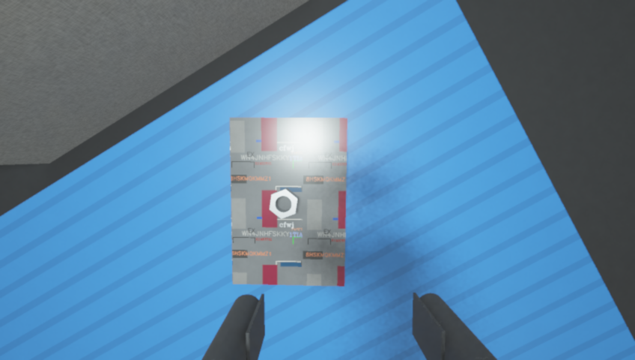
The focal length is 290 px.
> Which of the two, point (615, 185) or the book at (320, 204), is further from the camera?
point (615, 185)
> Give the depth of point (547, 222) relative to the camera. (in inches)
14.7
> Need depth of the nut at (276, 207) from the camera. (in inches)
14.2
